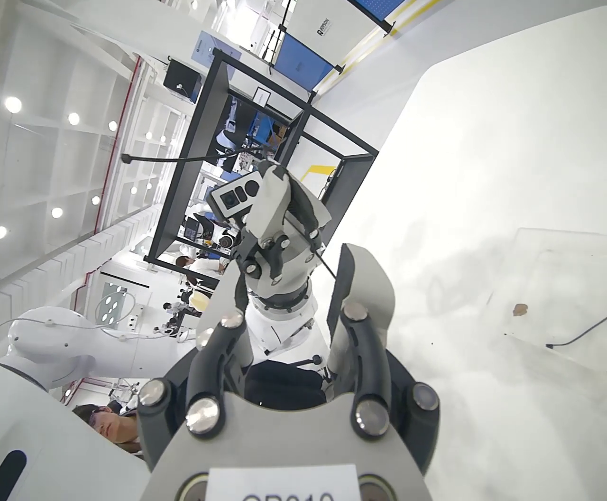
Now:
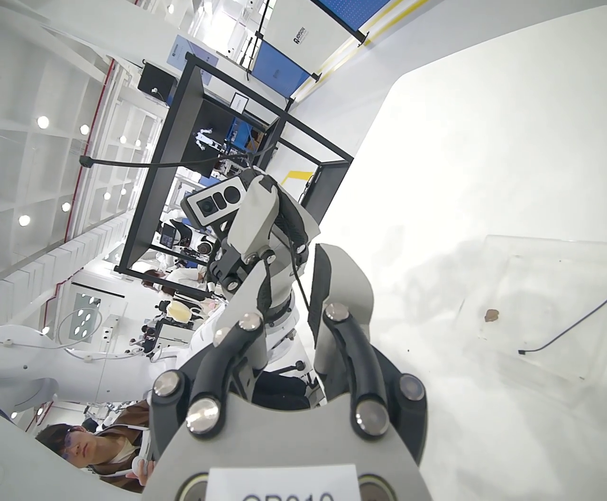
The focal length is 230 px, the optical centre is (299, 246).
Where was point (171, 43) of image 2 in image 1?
[196, 39]
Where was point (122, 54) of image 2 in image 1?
[148, 51]
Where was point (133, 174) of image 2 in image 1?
[159, 169]
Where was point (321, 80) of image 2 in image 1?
[344, 72]
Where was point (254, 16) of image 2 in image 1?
[277, 9]
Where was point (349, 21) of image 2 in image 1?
[374, 11]
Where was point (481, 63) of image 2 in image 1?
[514, 54]
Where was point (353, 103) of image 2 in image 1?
[376, 96]
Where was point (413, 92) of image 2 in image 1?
[443, 83]
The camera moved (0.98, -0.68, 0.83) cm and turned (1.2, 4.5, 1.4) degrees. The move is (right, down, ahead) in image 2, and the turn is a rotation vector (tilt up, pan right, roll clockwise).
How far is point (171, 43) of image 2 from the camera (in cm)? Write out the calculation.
In image 1: (196, 39)
Lens distortion: too large to triangulate
Depth ≈ 304.8 cm
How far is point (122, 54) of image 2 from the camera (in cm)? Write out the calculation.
In image 1: (148, 51)
Lens distortion: too large to triangulate
Depth ≈ 284.0 cm
